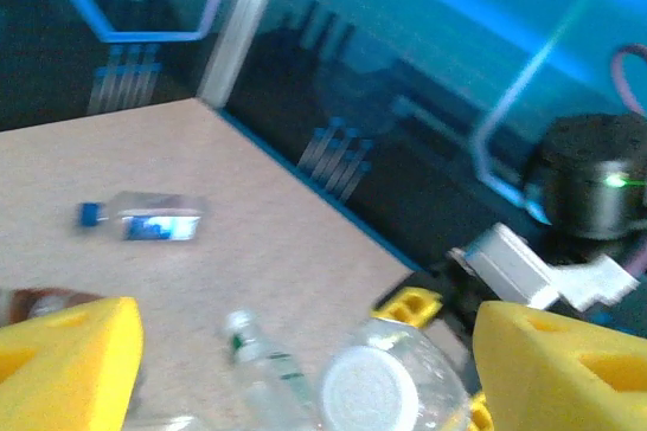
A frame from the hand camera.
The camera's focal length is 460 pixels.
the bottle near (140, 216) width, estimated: 5.9 cm
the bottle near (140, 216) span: 14.9 cm
